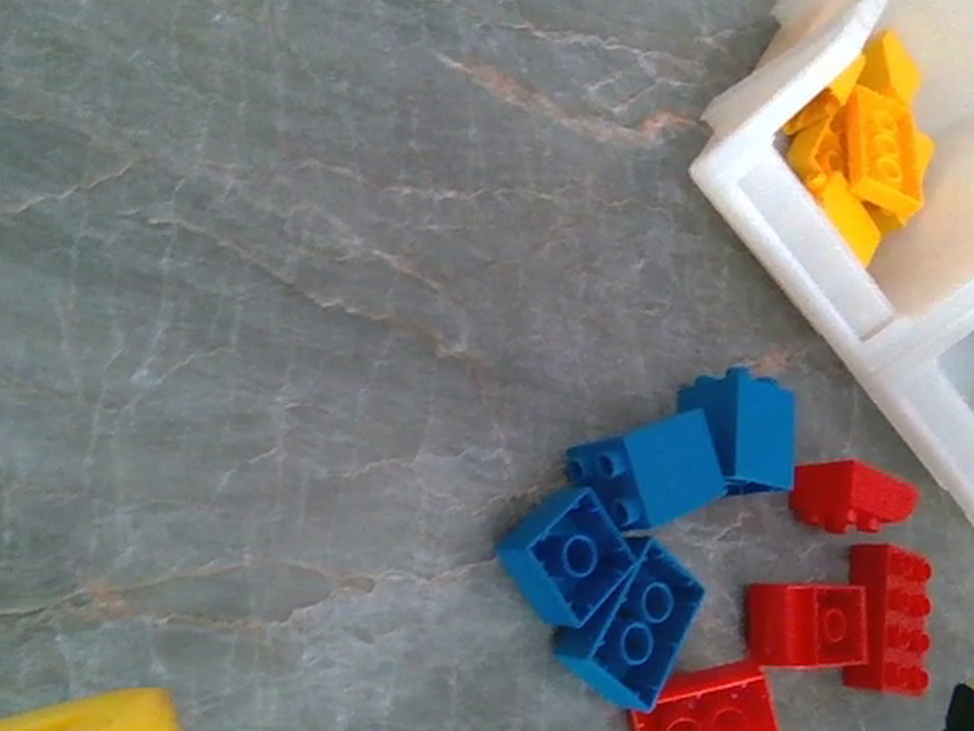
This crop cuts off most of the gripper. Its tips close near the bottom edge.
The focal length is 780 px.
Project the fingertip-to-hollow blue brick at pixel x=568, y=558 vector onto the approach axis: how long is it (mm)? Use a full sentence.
The fingertips would draw even with the hollow blue brick at pixel x=568, y=558 after a forward move of 140 mm.
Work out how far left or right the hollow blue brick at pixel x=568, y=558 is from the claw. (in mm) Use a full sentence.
Seen from the wrist camera, the hollow blue brick at pixel x=568, y=558 is offset from the fingertips by 3 mm to the right.
